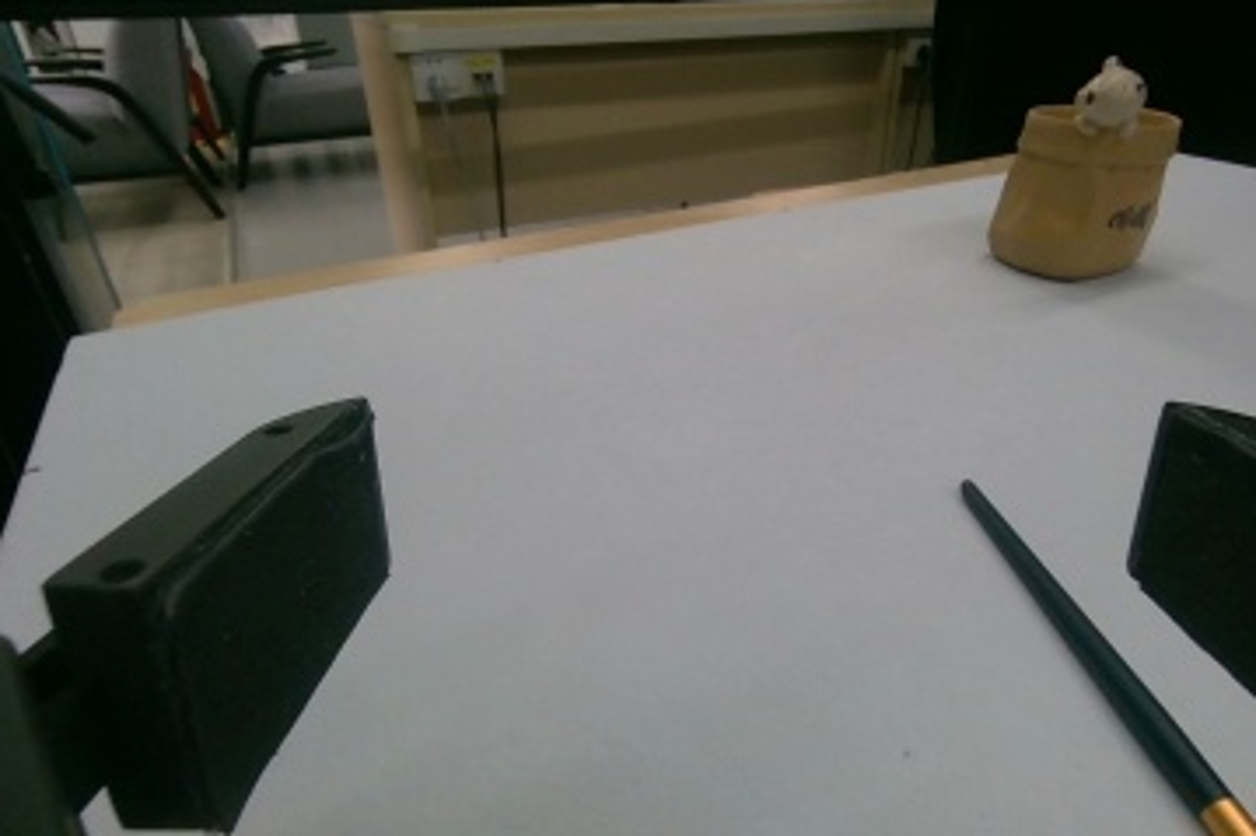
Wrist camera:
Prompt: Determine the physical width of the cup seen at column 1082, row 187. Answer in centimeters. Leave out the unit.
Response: 7.6

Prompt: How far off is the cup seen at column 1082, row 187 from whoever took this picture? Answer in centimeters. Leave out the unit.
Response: 37.4

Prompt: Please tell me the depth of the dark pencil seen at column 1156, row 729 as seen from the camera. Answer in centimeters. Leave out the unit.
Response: 15.9

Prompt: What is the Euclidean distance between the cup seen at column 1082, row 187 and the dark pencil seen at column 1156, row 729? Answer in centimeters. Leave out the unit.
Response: 29.7

